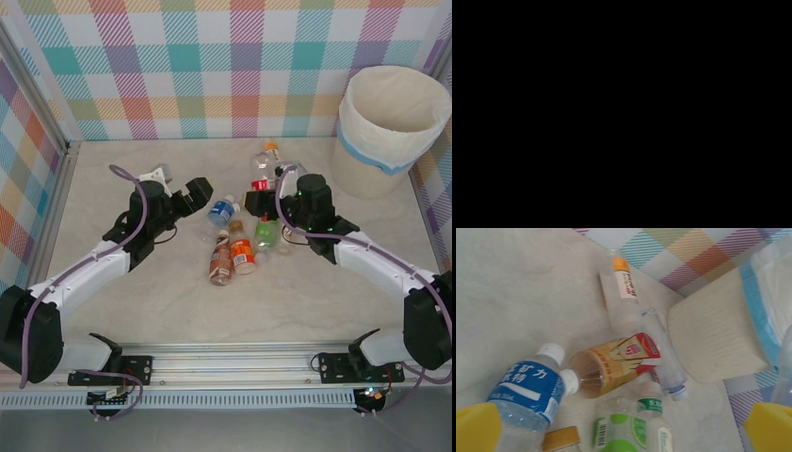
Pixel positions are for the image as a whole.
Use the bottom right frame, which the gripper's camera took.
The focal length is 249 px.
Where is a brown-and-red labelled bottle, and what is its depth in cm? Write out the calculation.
Pixel: (613, 363)
Edges: (600, 345), (621, 385)
Size in pixels = √((621 - 600)² + (385 - 345)²) = 45 px
Actual size ≈ 6.0 cm
Depth = focal length × actual size / size in pixels = 249 × 6.0 / 45 = 33.2 cm
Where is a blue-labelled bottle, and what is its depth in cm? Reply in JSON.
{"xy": [527, 388], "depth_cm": 23.0}
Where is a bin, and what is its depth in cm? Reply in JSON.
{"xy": [720, 331], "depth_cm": 49.9}
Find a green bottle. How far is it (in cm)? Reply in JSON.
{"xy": [626, 442], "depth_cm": 29.5}
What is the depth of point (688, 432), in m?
0.49
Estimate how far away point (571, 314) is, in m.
0.39
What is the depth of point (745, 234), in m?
0.58
